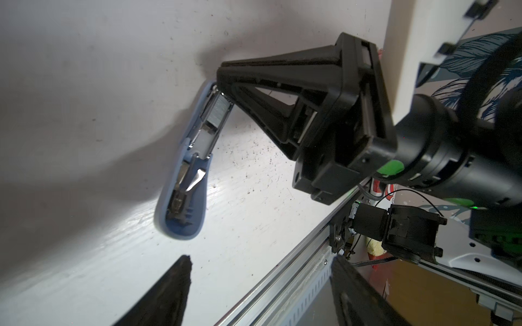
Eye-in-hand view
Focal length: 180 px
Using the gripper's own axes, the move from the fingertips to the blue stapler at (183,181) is 49mm to the left, 20mm up and 43mm forward.
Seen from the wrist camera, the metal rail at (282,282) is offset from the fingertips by 34mm to the right.
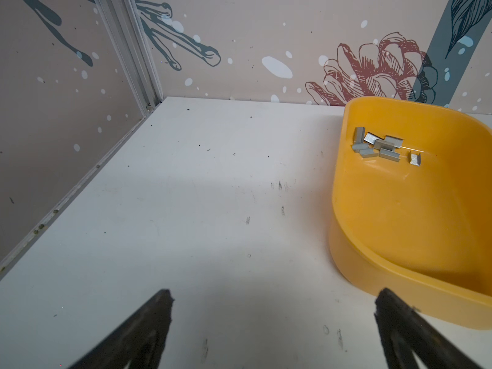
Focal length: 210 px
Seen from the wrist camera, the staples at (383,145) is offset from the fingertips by 168mm to the right.
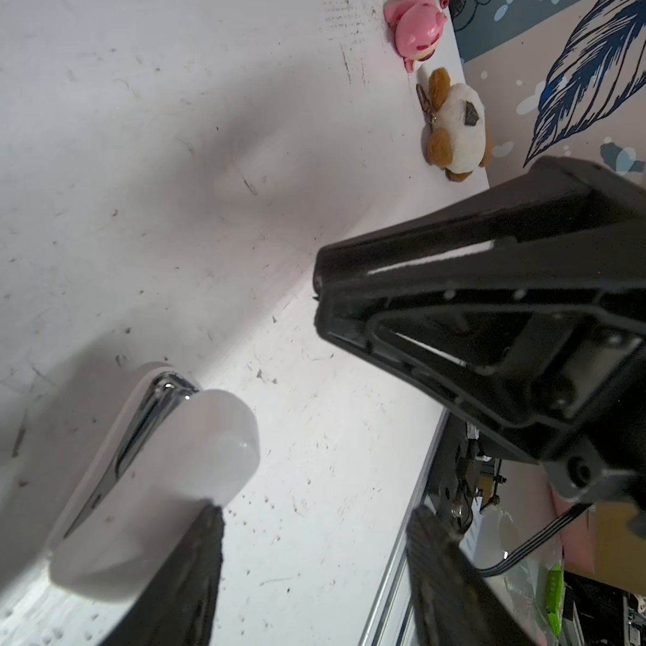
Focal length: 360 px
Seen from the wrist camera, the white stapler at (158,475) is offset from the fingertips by 37mm to the left.
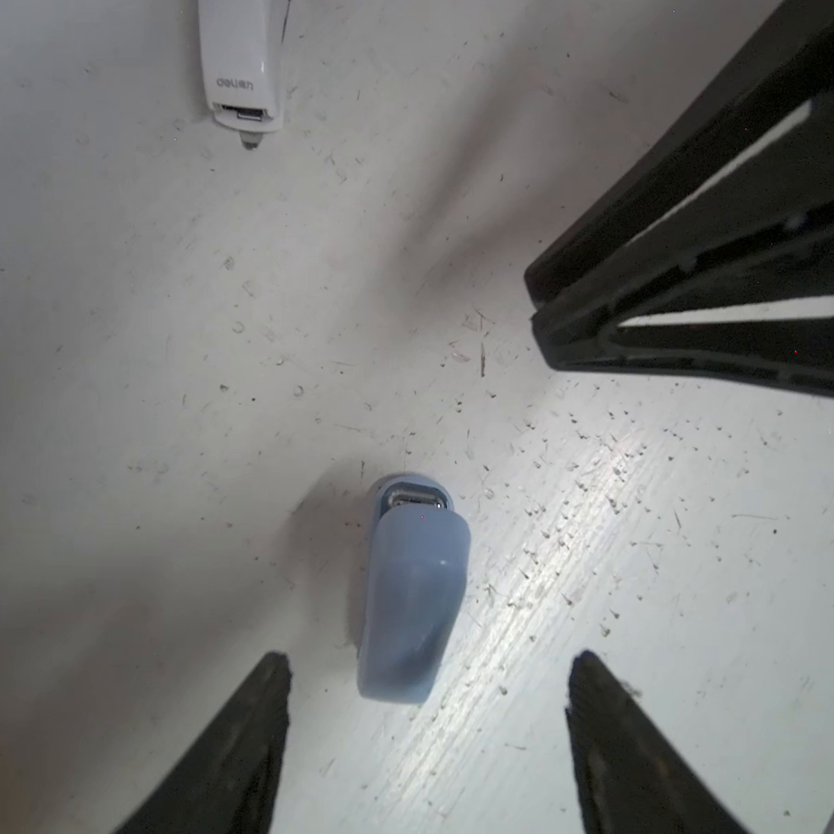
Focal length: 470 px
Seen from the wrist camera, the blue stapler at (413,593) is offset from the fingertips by 2mm to the left.
